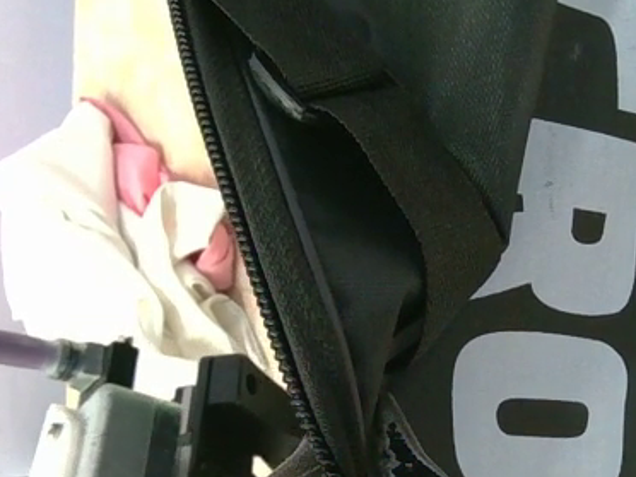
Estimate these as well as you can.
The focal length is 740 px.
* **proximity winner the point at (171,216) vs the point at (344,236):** the point at (344,236)
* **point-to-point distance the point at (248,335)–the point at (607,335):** 293mm
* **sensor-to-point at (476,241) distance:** 133mm
